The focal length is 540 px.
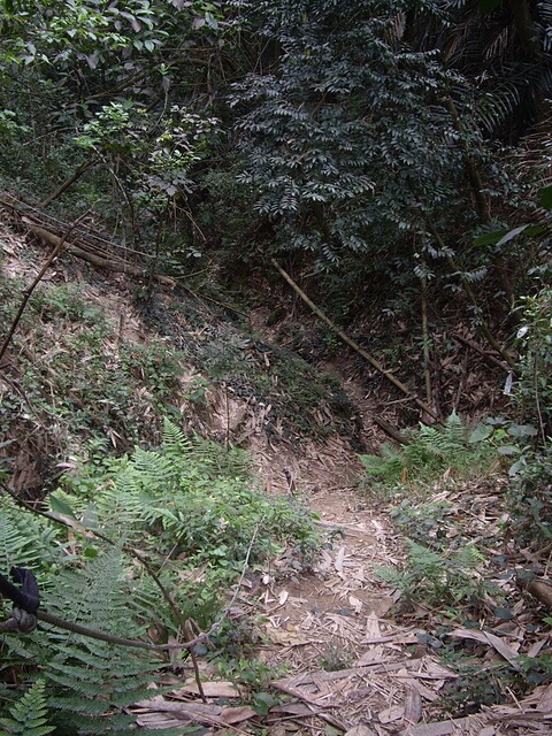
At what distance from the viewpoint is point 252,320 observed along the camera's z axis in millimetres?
8602

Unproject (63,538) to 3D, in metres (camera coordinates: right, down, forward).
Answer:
(-1.11, 0.90, 2.85)

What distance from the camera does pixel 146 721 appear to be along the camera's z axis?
6.46 ft

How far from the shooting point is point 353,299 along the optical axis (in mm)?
8273

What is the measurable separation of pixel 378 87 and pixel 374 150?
61 centimetres

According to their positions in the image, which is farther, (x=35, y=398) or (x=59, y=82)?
(x=59, y=82)

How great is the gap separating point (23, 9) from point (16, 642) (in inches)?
198

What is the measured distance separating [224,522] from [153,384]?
1.93 metres

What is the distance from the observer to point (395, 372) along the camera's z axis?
7.42 m

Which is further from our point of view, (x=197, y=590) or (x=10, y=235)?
(x=10, y=235)

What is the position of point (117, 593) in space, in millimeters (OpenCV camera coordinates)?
(-611, 873, 2100)

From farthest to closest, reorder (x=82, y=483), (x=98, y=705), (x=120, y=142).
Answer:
(x=120, y=142) > (x=82, y=483) > (x=98, y=705)

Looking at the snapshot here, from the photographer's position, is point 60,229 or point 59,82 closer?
point 60,229

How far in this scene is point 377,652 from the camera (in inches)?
105

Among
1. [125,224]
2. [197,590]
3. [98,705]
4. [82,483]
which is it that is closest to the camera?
[98,705]

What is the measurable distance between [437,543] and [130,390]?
8.87ft

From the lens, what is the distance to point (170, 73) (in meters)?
7.15

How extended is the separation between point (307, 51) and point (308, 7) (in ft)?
1.87

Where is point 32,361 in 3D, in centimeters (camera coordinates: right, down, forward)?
(-187, -5, 418)

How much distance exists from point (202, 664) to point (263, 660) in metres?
0.32

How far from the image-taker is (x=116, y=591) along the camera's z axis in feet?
6.86

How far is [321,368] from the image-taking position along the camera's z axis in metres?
7.90

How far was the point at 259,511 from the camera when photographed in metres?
3.62
